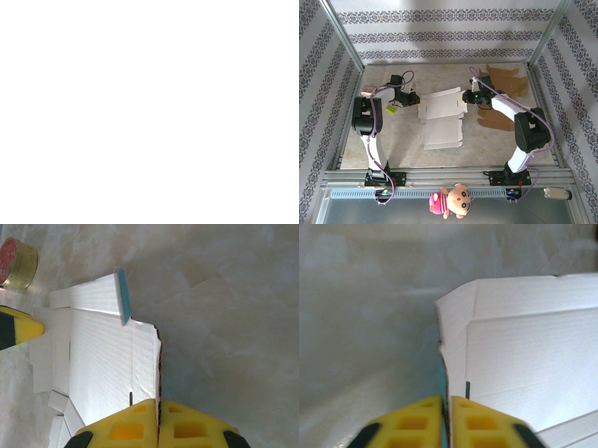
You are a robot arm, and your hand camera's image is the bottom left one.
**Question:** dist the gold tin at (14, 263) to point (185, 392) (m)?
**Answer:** 0.395

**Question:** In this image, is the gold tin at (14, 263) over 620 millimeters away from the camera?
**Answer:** no

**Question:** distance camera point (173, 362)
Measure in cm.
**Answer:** 20.6

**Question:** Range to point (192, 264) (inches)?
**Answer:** 8.2

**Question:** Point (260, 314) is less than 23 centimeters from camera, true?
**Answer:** yes

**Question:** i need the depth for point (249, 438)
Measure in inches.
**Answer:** 6.3

